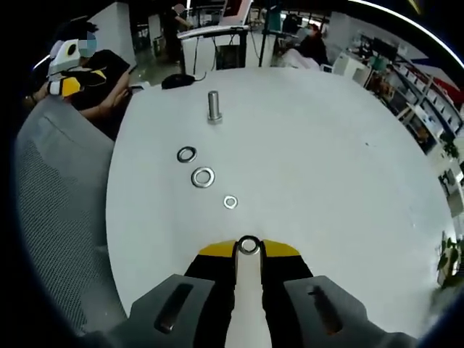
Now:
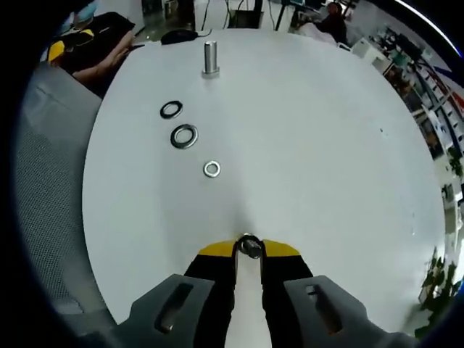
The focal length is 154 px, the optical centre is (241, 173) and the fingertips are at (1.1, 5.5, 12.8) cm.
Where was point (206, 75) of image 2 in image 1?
[211, 121]
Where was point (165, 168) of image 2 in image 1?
[190, 205]
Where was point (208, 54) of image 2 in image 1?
[211, 103]
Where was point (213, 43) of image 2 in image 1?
[215, 92]
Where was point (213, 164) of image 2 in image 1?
[231, 199]
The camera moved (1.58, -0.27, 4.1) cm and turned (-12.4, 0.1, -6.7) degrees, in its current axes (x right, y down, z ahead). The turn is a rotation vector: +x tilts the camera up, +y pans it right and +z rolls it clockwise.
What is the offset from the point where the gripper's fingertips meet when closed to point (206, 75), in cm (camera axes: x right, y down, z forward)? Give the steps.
Same point in image 1: (211, 121)
Lens distortion: too large to triangulate
Estimated depth ≈ 22.3 cm
Right of the camera ≈ -6.1 cm
Down from the camera ≈ -17.0 cm
From the fingertips = (right, down, depth) - fingertips = (-6.1, -17.0, 22.3) - (1.1, 5.5, 12.8) = (-7.2, -22.5, 9.5) cm
Is that point where the fingertips would close? no
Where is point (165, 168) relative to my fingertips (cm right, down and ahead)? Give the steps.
Same point in image 1: (190, 205)
Lens distortion: too large to triangulate
Estimated depth ≈ 16.6 cm
Right of the camera ≈ -9.0 cm
Down from the camera ≈ -0.6 cm
From the fingertips = (right, down, depth) - fingertips = (-9.0, -0.6, 16.6) - (1.1, 5.5, 12.8) = (-10.1, -6.1, 3.8) cm
Is that point where the fingertips would close? no
